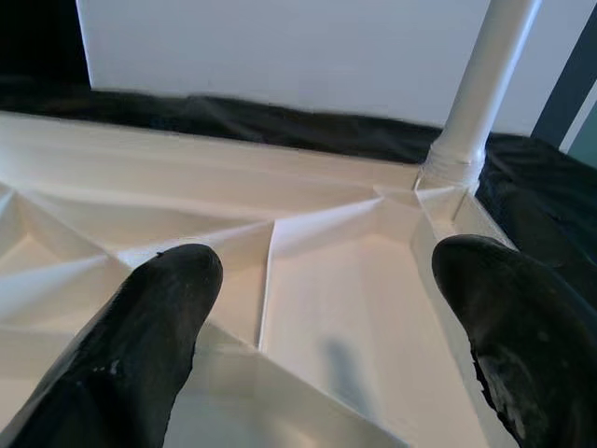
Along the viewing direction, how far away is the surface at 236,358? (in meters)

Maybe 0.155 meters.

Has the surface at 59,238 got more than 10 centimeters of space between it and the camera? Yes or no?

Yes

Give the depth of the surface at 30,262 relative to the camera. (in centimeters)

That's 20.7 centimeters.

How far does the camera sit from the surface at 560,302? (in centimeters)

Around 6.5 centimeters.

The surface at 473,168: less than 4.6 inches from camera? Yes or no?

No

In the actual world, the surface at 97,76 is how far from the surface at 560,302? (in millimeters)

~707 millimeters

